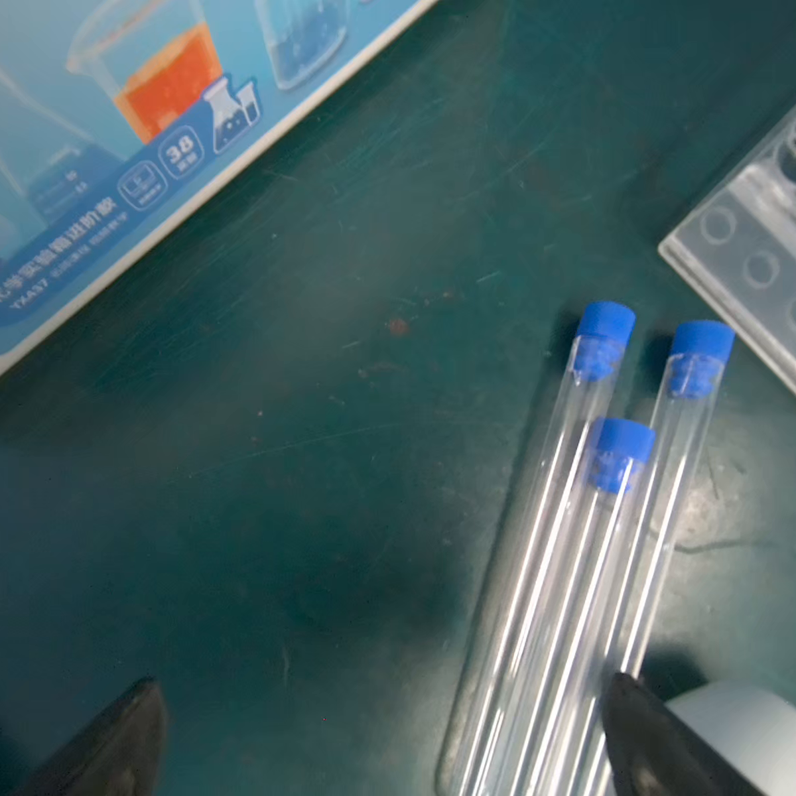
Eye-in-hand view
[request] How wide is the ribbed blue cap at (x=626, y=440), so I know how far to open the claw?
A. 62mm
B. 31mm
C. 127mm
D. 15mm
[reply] D
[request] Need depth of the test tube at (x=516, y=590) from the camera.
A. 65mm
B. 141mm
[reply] B
